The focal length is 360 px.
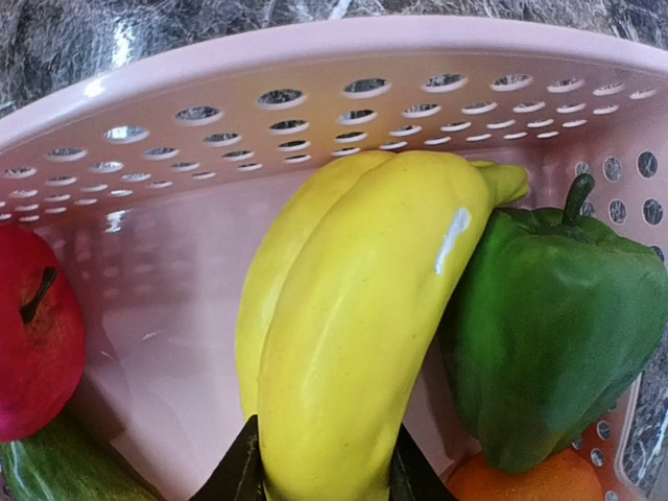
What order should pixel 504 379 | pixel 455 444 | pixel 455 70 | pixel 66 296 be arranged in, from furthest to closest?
pixel 455 444 > pixel 66 296 > pixel 504 379 > pixel 455 70

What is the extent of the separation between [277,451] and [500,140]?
0.363ft

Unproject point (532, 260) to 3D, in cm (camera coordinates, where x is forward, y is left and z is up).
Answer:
(6.6, -4.4, -0.2)

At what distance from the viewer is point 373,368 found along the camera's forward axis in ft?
0.199

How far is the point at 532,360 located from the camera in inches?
2.65

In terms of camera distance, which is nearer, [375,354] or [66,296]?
[375,354]

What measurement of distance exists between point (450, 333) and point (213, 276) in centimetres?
8.3

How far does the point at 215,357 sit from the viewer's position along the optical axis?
12.8 centimetres

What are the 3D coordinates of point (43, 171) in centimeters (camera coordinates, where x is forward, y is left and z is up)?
(6.2, 6.3, 1.8)

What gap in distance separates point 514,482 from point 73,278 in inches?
7.28

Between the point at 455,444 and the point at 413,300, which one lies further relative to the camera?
the point at 455,444

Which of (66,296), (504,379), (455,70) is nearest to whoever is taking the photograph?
(455,70)

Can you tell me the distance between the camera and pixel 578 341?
6.1 centimetres

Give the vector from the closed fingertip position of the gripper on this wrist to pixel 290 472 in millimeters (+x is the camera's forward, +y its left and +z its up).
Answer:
(-33, 7, 9)

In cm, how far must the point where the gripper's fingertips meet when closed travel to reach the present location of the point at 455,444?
7.9

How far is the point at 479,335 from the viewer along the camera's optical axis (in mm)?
79

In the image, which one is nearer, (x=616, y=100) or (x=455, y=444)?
(x=616, y=100)

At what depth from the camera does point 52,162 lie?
58 millimetres

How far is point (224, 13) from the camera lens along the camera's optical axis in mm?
120

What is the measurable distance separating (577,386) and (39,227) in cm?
18.9

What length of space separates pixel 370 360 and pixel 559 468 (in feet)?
0.332

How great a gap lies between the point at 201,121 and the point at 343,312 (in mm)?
44

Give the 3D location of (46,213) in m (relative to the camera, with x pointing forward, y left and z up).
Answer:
(0.098, 0.096, 0.013)

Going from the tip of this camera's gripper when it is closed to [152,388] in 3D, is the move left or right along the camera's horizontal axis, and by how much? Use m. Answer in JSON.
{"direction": "left", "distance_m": 0.071}

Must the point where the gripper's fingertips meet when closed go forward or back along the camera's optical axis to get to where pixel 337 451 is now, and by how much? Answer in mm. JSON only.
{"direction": "back", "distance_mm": 34}

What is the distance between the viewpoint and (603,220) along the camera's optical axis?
9.7cm

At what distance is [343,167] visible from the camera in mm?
93
